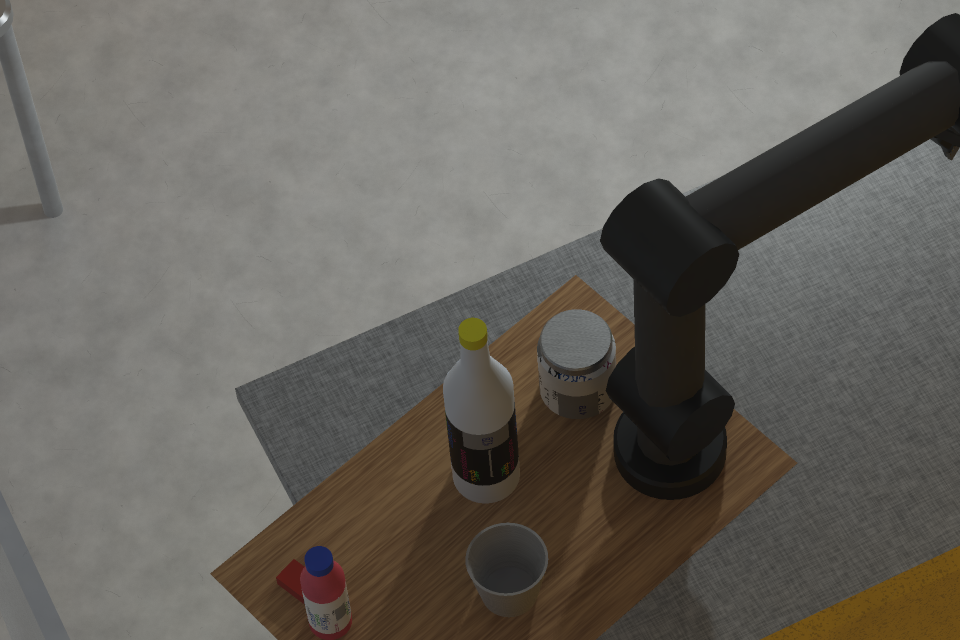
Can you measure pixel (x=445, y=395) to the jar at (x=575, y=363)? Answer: approx. 0.6ft
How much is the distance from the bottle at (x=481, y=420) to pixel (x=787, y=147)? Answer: approx. 1.4ft
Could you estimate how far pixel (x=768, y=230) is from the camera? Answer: approx. 10.6ft
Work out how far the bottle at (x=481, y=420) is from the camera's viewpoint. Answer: approx. 11.0ft
